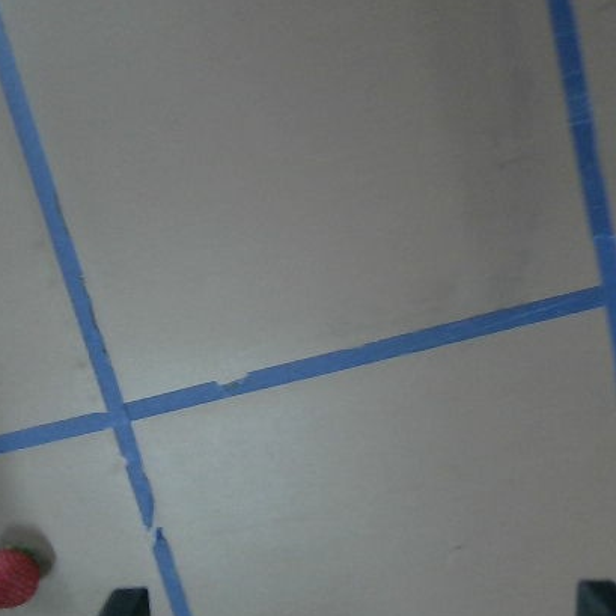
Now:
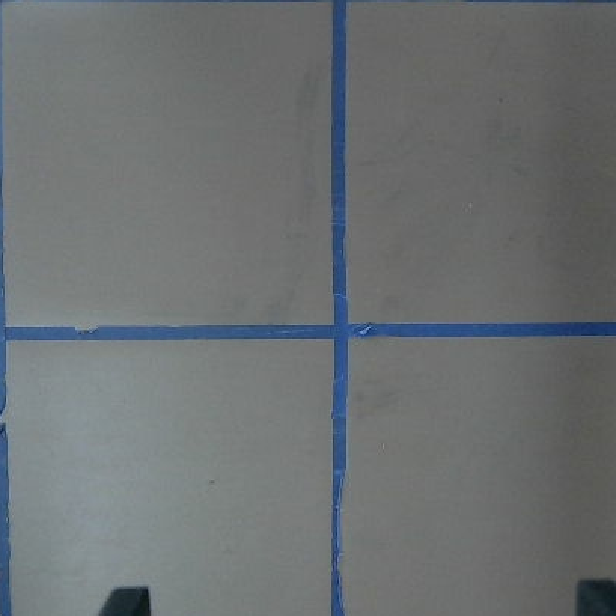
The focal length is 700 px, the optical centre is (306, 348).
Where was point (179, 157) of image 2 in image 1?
[301, 88]
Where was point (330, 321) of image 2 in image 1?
[594, 281]
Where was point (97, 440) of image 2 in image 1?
[288, 524]
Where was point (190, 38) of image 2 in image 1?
out of view
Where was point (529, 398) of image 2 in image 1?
out of view
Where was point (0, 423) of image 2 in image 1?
[155, 529]
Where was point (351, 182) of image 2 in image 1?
[587, 49]
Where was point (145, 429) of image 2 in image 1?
[350, 497]
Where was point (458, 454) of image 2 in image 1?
out of view
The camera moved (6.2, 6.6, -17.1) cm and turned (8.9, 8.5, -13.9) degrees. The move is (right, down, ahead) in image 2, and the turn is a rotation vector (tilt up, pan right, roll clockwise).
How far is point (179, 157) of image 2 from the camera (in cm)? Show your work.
In image 1: (301, 88)
Lens distortion: small
Corrected for the turn = (301, 88) rotated by (-8.9, -8.5, 13.9) degrees = (247, 198)
Shift in x = 247 − 179 = 68 px
Pixels from centre = 247 − 306 = -59 px
Depth = (focal length × move right − pixels from centre × move ahead) ÷ shift = (700 × 6.2 − (-59) × (-17.1)) ÷ 68 = (4340 − 1008.9) ÷ 68 = 3331.1 ÷ 68 = 49.0 cm
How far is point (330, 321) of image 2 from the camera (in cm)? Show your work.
In image 1: (594, 281)
Lens distortion: small
Corrected for the turn = (594, 281) rotated by (-8.9, -8.5, 13.9) degrees = (475, 446)
Shift in x = 475 − 330 = 145 px
Pixels from centre = 475 − 306 = 169 px
Depth = (focal length × move right − pixels from centre × move ahead) ÷ shift = (700 × 6.2 − 169 × (-17.1)) ÷ 145 = (4340 − (-2889.9)) ÷ 145 = 7229.9 ÷ 145 = 49.9 cm
